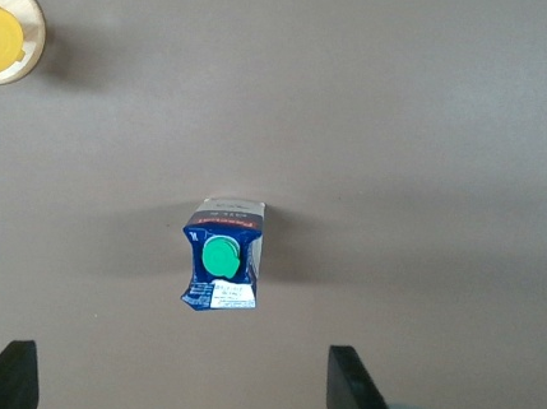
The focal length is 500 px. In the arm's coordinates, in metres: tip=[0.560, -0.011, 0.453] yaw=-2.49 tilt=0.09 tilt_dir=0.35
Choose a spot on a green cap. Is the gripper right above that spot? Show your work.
Green cap: pixel (219, 251)
Where the gripper would land: (230, 239)
Error right in the image ≈ -0.009 m
Error up in the image ≈ -0.010 m
Image right, in the arm's axes = (cos(yaw), sin(yaw)) = (cos(-2.49), sin(-2.49)) = (-0.795, -0.606)
Image up, in the arm's axes = (-sin(yaw), cos(yaw)) = (0.606, -0.795)
Move = error right × image right + error up × image up = -0.009 × (-0.795, -0.606) + (-0.010) × (0.606, -0.795) = (0.001, 0.013) m
Goal = tip + move = (0.560, -0.011) + (0.001, 0.013) = (0.561, 0.002) m
Length of the move = √(0.001² + 0.013²) = 0.013 m
Lined up (within 0.02 m)? 0.013 < 0.02, so yes
